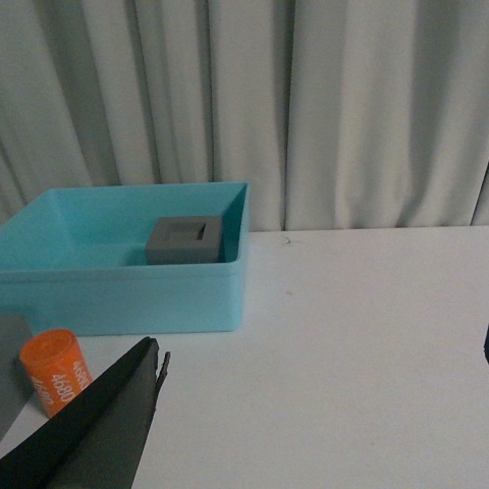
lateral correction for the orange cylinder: left
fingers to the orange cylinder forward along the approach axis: 17 cm
